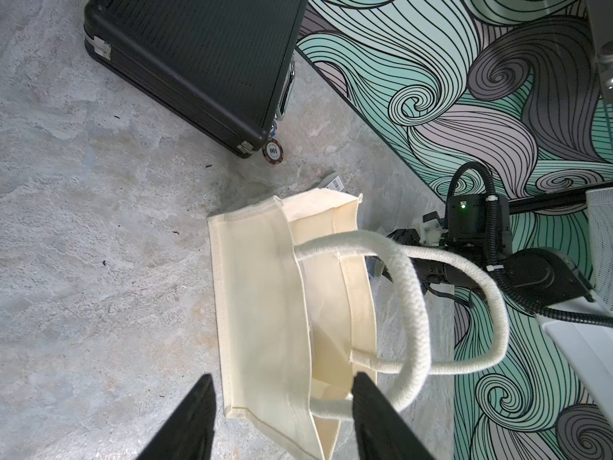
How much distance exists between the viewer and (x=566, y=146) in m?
0.66

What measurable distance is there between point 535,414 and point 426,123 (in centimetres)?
72.3

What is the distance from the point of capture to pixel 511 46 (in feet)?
1.63

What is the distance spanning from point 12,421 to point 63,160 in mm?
218

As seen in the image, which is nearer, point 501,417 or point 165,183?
point 165,183

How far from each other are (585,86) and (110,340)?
0.85 metres

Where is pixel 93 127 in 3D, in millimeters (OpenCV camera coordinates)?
(-227, -102, 255)

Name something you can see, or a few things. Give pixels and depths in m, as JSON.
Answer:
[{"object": "bag", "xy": [263, 302], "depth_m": 0.263}, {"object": "poker chip", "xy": [274, 151], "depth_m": 0.424}]

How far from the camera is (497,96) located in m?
0.58

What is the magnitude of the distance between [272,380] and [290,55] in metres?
0.41

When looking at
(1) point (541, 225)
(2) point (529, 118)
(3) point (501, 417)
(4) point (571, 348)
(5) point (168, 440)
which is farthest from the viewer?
(1) point (541, 225)

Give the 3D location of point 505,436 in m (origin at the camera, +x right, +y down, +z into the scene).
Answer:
(0.505, 0.493, 0.696)

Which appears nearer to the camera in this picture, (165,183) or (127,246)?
(127,246)

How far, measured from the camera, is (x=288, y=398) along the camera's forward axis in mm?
230

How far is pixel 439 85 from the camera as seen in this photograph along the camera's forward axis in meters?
0.58

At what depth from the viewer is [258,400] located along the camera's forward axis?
27.0cm

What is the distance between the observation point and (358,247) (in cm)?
15.8

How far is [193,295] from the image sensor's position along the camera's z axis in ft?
0.98
